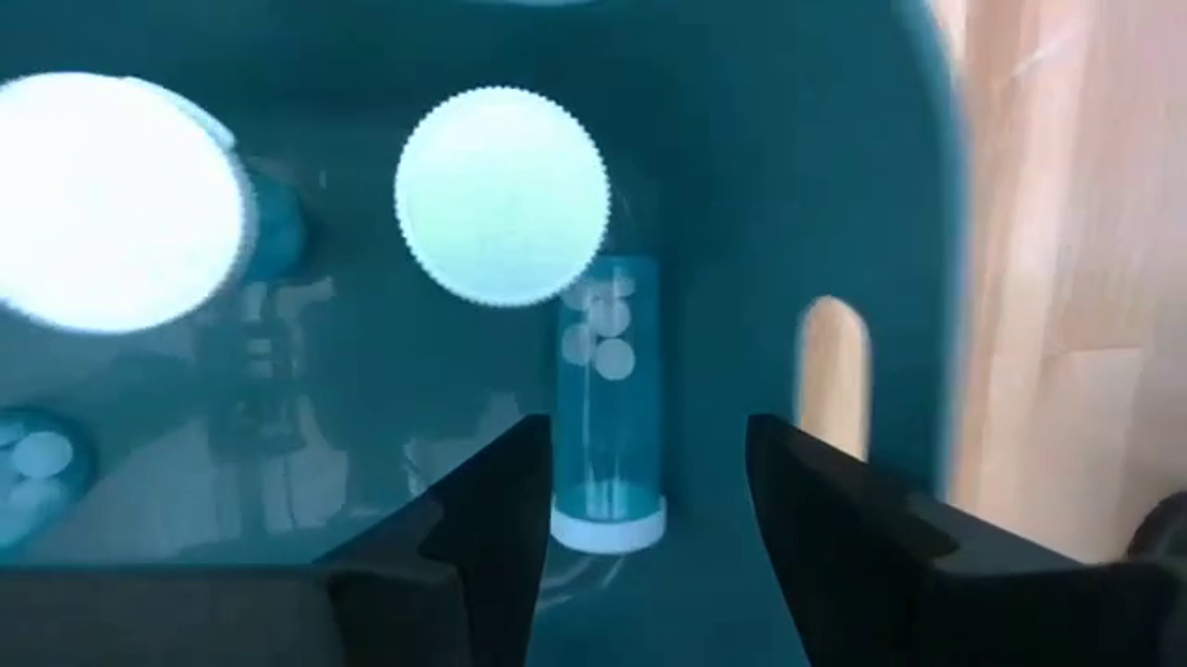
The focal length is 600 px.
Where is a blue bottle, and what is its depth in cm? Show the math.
Pixel: (607, 501)
Edges: (608, 256), (608, 553)
Size in pixels = 553 − 256 = 297 px
Actual size ≈ 5.9 cm
Depth = focal length × actual size ÷ size in pixels = 600 × 5.9 ÷ 297 = 11.9 cm
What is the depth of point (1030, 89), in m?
0.171
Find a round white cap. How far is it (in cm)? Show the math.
Pixel: (125, 201)
Edges: (127, 80), (127, 330)
Size in pixels = 330 − 80 = 250 px
Actual size ≈ 2.5 cm
Depth = focal length × actual size ÷ size in pixels = 600 × 2.5 ÷ 250 = 6.0 cm
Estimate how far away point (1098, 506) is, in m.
0.210
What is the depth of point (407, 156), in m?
0.069
